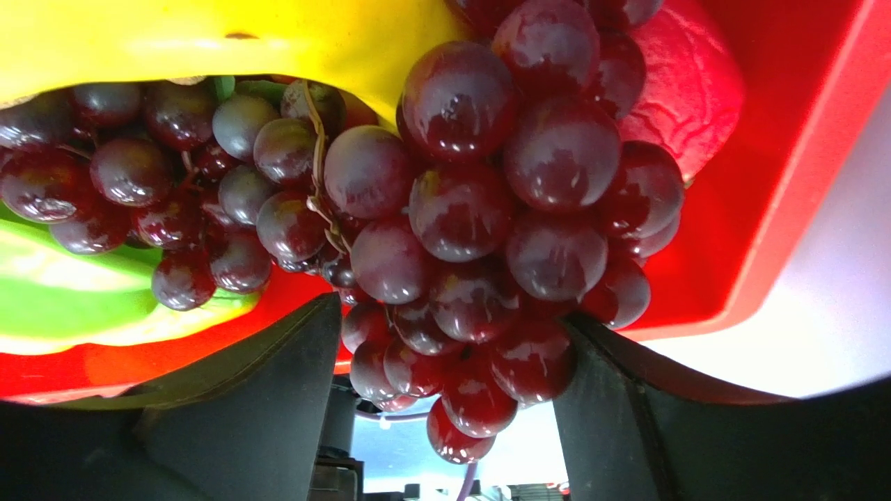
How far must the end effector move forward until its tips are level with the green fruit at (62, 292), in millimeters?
approx. 6 millimeters
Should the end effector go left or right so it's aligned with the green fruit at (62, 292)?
left
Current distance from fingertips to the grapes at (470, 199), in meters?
approx. 0.067 meters
